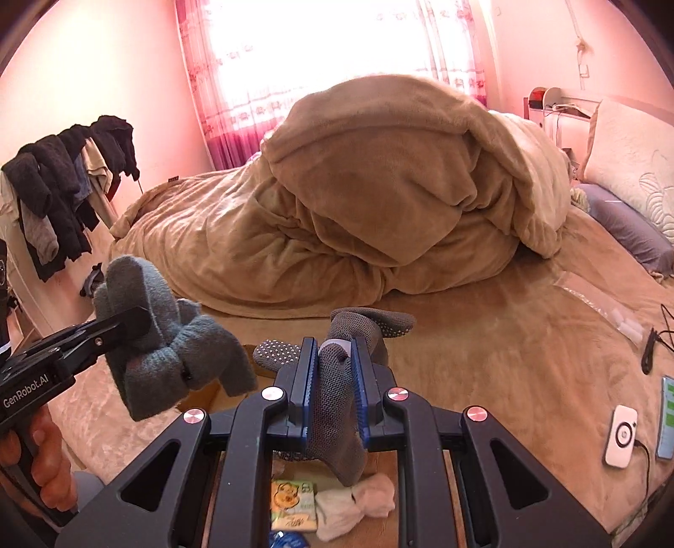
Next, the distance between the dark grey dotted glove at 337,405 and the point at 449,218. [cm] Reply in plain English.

About 32.7 cm.

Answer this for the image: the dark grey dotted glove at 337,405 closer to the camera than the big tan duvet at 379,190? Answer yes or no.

yes

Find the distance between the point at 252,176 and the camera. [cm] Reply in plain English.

63.0 cm or so.

